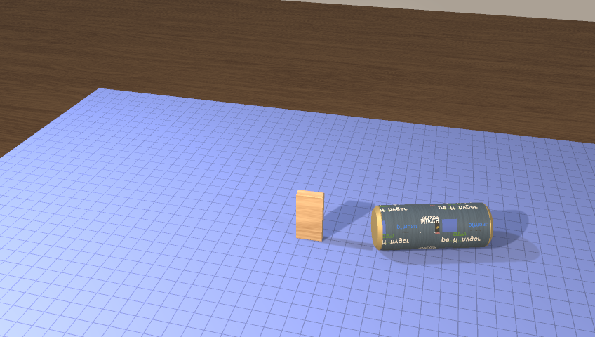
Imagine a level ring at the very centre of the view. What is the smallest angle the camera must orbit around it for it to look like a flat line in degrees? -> 32°
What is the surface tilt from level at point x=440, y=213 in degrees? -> 20°
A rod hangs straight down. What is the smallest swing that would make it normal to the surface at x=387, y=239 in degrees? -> 82°
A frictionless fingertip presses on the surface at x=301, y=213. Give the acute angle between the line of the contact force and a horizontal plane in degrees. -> 0°
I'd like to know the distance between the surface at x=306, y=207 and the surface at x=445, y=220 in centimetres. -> 16.0 cm
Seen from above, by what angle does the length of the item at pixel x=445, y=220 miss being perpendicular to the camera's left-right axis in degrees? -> 87°
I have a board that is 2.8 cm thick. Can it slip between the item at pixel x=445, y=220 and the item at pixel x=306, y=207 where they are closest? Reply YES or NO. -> YES
